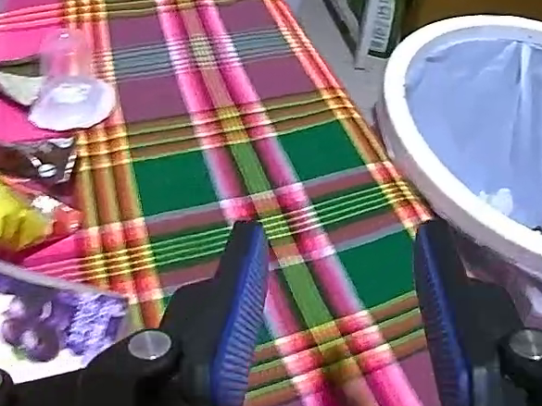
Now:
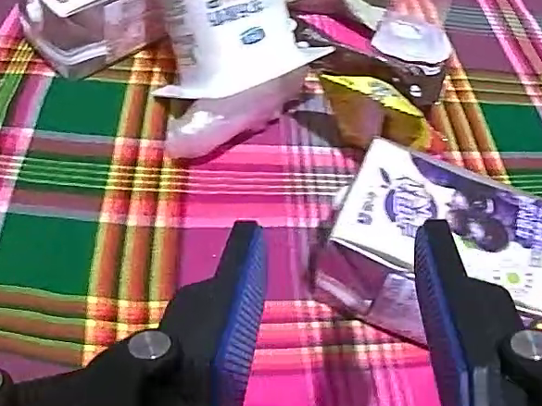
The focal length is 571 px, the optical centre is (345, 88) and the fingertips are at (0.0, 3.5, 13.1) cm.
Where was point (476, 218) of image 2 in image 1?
[31, 326]
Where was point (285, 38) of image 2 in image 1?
out of view
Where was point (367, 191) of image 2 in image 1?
out of view
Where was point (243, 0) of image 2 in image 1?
out of view
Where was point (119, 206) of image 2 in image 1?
out of view
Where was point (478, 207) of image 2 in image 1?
[35, 313]
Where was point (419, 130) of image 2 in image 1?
[20, 223]
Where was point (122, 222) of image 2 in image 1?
out of view
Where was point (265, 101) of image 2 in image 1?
out of view
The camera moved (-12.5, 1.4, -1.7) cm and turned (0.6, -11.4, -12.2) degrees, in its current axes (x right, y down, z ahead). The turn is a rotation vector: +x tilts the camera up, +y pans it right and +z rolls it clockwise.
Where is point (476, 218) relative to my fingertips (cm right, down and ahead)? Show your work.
Same point in image 1: (31, 326)
Lens distortion: too large to triangulate
Estimated depth ≈ 18.3 cm
Right of the camera ≈ 4.4 cm
Down from the camera ≈ 4.4 cm
From the fingertips = (right, down, depth) - fingertips = (4.4, 4.4, 18.3) - (0.0, 3.5, 13.1) = (4.4, 0.9, 5.2) cm
Between the fingers? no
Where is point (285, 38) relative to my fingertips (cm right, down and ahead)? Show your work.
Same point in image 1: out of view, so can't triangulate
Estimated depth ≈ 23.1 cm
Right of the camera = (x - centre x) × depth / focal length = (285 - 345) × 23.1 / 571 = -2.4 cm
Down from the camera = (y - centre y) × depth / focal length = (38 - 88) × 23.1 / 571 = -2.0 cm
From the fingertips = (right, down, depth) - fingertips = (-2.4, -2.0, 23.1) - (0.0, 3.5, 13.1) = (-2.4, -5.5, 10.0) cm
Between the fingers? no
